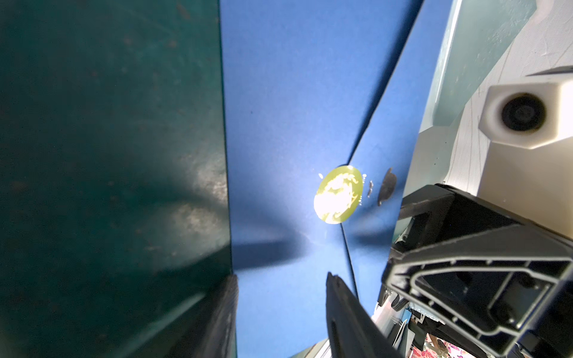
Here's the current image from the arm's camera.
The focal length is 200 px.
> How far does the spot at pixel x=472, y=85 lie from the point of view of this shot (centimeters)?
Close to 24.0 centimeters.
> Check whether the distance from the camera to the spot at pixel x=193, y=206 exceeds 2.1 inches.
Yes.
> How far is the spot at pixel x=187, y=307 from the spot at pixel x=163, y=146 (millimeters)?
My estimate is 63 millimeters.
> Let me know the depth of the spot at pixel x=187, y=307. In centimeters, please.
Somewhere near 8.2 centimeters.
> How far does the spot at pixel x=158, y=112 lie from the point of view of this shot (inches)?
2.3 inches from the camera.
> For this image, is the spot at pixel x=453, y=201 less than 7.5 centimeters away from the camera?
No.
